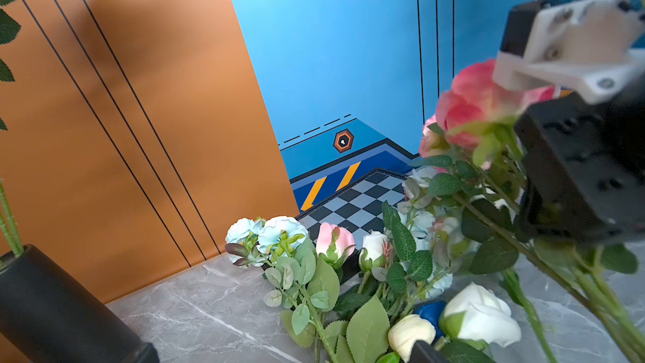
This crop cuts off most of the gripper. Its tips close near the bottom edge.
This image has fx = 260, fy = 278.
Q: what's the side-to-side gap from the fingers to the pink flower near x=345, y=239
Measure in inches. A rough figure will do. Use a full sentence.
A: The sideways correction needed to align the end effector with the pink flower near x=345, y=239 is 3 in right.
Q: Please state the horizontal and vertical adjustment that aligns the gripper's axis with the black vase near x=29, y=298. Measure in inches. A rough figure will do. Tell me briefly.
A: The gripper should go 11 in left and 5 in down.
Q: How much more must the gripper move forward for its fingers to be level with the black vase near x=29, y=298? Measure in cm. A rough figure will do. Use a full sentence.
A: The approach-axis offset between the TCP and the black vase near x=29, y=298 is 15 cm.
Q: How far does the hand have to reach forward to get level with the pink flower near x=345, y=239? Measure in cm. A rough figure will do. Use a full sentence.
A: Only counting the approach direction, the pink flower near x=345, y=239 is forward of the fingertip plane by 24 cm.
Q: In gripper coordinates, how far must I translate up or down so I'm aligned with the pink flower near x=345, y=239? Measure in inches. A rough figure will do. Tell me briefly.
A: Move 4 in down.
